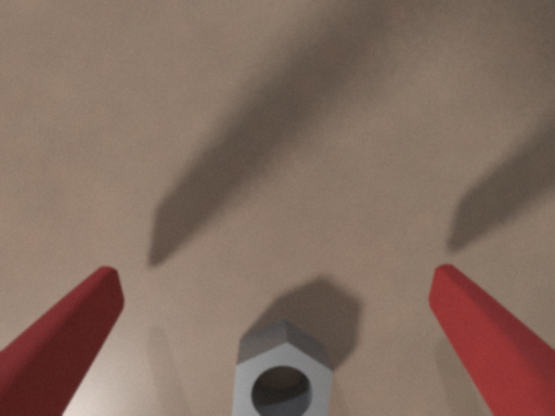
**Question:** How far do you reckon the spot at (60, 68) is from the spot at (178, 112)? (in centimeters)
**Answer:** Roughly 4.1 cm

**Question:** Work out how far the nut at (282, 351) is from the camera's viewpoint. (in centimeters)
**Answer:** Roughly 10.6 cm

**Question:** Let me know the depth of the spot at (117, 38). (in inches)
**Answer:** Roughly 4.3 in

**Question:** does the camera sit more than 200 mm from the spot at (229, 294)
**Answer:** Nope

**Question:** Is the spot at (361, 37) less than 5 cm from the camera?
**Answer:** Nope

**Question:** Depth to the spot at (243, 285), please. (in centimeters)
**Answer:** Roughly 12.0 cm

